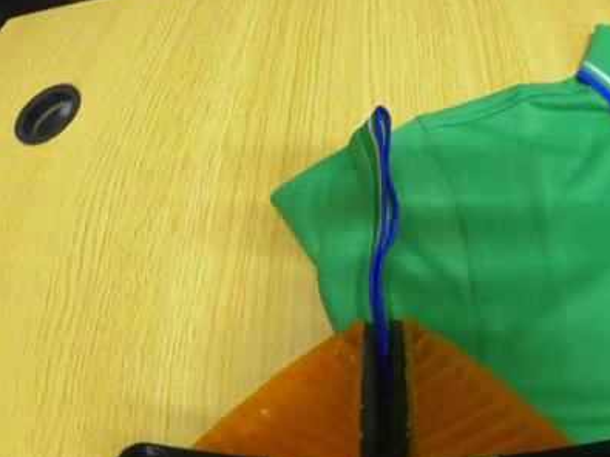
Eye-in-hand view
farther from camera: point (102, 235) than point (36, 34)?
No
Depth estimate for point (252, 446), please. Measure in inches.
Approx. 3.7 inches
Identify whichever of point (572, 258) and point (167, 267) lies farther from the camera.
Point (167, 267)
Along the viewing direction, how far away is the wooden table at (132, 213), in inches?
Approx. 9.5 inches
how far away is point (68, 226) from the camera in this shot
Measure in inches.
Approx. 9.8 inches
